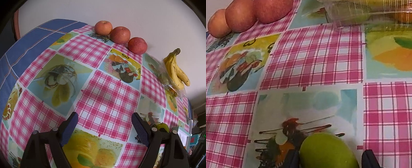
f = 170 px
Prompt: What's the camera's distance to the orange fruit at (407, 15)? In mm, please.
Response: 181mm

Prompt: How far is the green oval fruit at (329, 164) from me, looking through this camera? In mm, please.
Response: 101mm

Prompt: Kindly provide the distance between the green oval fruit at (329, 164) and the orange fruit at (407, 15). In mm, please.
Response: 195mm

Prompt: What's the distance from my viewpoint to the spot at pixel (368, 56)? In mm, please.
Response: 182mm

